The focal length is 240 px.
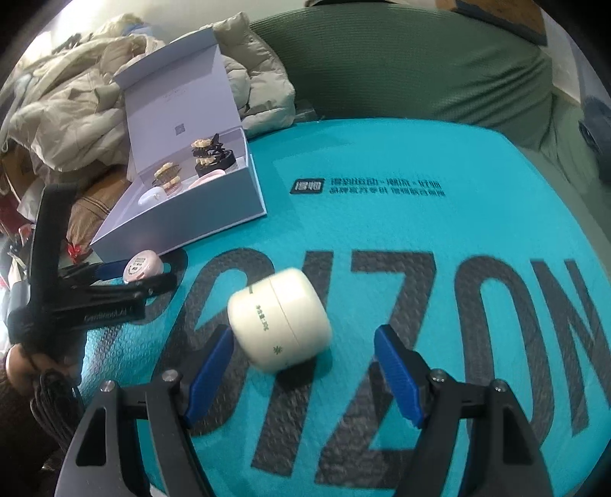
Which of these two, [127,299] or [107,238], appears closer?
[127,299]

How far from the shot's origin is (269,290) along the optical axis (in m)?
0.122

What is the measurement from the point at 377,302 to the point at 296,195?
6.38 inches

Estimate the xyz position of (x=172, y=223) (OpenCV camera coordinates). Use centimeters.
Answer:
(-13.8, -4.3, 21.9)

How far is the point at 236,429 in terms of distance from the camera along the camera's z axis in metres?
0.116

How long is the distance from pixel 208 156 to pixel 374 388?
1.135 feet

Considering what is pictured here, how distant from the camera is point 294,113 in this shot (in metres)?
0.467

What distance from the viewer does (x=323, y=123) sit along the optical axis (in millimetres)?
450

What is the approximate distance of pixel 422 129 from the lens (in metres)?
0.362

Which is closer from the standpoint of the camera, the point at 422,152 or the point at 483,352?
the point at 483,352

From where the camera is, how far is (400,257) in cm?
18.2

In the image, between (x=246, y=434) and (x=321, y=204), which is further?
(x=321, y=204)

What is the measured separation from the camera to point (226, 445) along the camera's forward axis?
0.108 m

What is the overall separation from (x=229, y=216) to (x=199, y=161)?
0.541 ft

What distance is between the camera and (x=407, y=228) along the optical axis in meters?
0.202

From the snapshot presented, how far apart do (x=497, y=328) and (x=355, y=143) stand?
33.5 centimetres

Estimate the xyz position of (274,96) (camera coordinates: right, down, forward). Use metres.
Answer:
(-0.061, -0.361, 0.410)

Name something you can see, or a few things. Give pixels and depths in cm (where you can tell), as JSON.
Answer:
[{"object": "green sofa", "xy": [400, 65]}, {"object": "teal bubble mat", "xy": [439, 160], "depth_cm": 27.6}, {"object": "puffy cream coat", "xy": [68, 115]}]
